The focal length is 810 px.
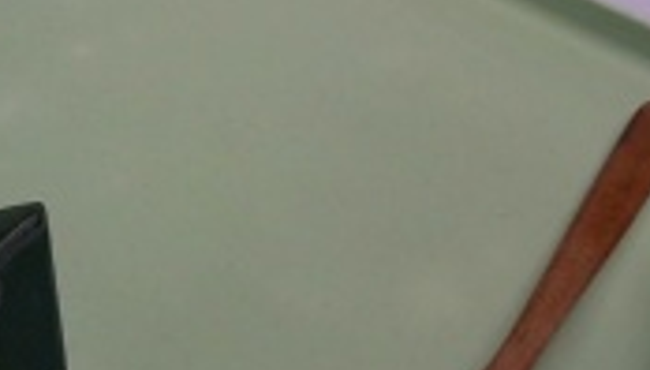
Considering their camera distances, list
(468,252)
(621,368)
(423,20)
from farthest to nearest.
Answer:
(423,20) → (468,252) → (621,368)

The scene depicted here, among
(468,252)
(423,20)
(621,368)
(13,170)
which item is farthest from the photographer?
(423,20)

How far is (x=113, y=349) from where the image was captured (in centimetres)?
20.4

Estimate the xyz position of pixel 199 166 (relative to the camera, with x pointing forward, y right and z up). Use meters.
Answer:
(0.236, -0.035, 0.005)

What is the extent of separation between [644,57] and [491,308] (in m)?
0.104

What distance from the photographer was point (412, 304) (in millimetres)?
206

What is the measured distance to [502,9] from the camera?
10.62 inches

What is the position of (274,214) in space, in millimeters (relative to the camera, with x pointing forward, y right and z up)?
(225, -13, -8)

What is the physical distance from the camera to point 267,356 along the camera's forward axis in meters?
0.200

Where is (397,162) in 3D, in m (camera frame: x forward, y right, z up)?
(0.233, 0.021, 0.006)

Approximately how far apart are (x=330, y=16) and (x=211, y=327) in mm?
117

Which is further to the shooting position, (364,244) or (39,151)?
(39,151)

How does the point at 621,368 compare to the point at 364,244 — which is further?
the point at 364,244

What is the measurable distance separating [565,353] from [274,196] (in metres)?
0.089

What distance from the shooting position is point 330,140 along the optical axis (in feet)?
0.786

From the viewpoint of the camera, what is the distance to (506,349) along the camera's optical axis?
0.186m

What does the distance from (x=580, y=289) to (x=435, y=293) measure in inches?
1.44

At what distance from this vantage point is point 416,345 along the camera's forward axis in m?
0.199

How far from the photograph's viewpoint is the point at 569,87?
247 mm

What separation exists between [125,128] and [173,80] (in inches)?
0.90

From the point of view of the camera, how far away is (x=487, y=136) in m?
0.238

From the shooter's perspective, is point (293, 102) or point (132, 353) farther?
point (293, 102)

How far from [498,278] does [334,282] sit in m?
0.043
